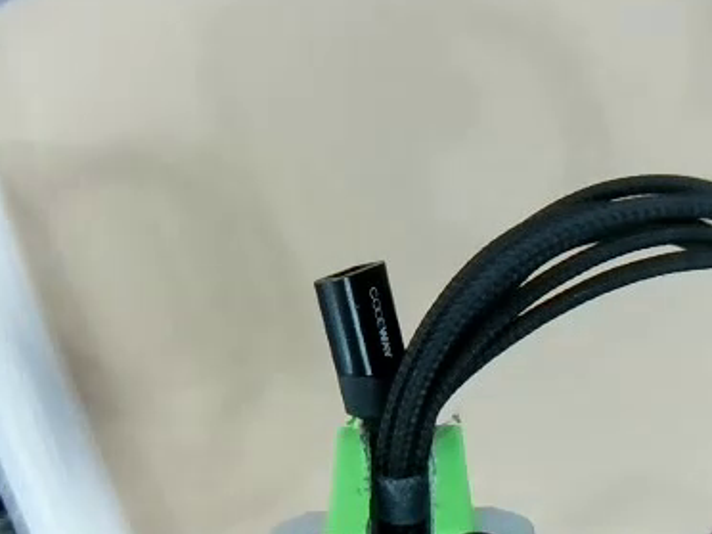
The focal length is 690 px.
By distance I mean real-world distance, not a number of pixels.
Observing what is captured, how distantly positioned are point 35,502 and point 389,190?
0.228m

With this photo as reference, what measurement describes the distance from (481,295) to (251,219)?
23.8 centimetres

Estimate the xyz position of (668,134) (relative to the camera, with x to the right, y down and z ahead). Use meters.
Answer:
(0.169, -0.074, 0.348)

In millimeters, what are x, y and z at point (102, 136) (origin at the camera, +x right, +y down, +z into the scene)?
(-141, -73, 365)

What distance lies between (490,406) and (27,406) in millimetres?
233

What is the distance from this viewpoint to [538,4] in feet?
1.148

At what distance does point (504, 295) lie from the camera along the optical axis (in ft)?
0.468

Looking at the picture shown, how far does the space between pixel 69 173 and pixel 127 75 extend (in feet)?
0.206

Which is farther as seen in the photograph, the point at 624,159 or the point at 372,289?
the point at 624,159

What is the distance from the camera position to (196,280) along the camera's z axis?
1.195ft

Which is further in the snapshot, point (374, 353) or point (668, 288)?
point (668, 288)

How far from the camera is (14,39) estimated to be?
1.205ft

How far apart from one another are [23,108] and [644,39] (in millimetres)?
353

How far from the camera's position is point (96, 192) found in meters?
0.366

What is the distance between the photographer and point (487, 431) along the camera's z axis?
1.175 feet

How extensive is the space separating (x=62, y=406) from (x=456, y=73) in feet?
0.898

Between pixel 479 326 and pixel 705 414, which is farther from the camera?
pixel 705 414

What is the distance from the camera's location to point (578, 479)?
357 mm

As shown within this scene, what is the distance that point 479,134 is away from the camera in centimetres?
35.4

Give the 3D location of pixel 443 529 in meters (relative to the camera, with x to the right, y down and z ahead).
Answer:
(0.015, 0.047, 0.118)

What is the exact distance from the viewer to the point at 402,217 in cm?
35.7
